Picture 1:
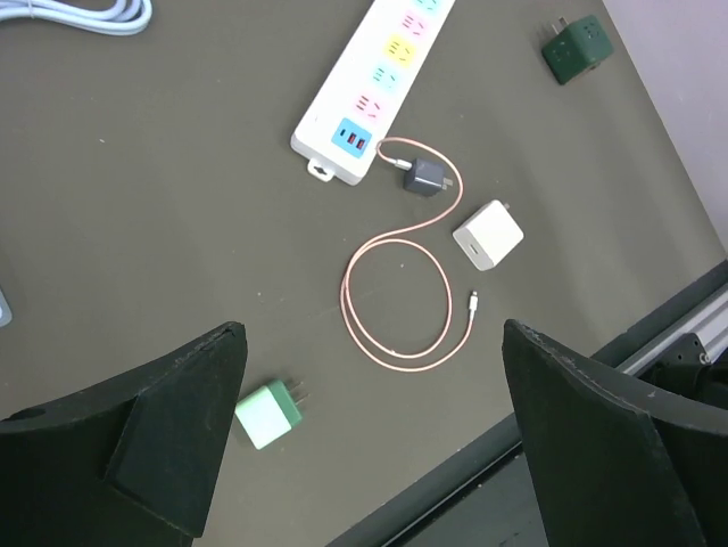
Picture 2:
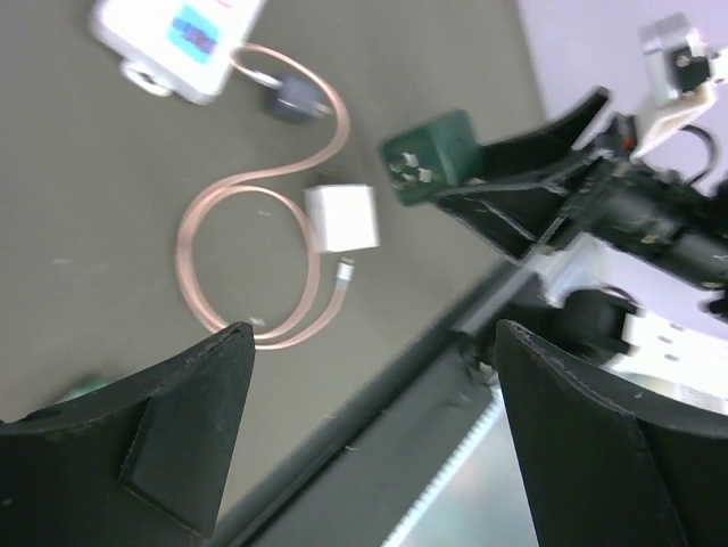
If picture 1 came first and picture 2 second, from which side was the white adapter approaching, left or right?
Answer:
right
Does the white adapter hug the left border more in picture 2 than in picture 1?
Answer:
yes
